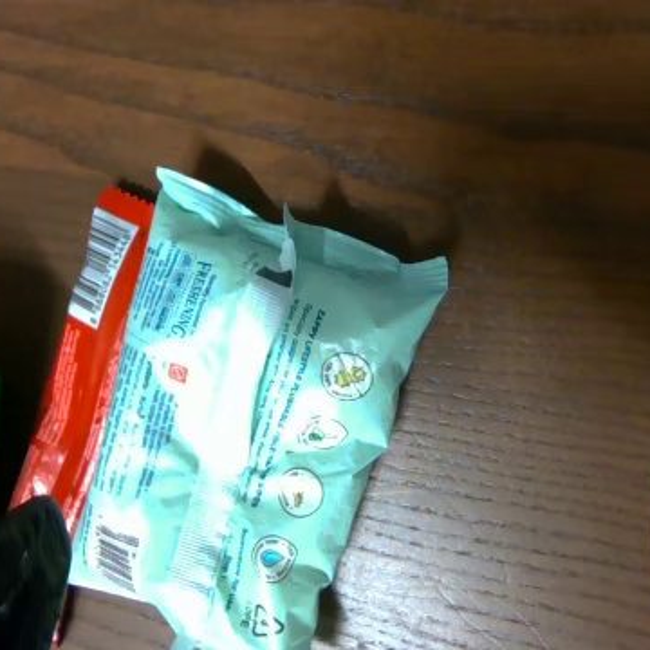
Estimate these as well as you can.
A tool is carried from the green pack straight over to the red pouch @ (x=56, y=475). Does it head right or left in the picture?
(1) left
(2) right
1
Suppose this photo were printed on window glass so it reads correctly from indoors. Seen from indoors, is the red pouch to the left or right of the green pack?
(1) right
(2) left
2
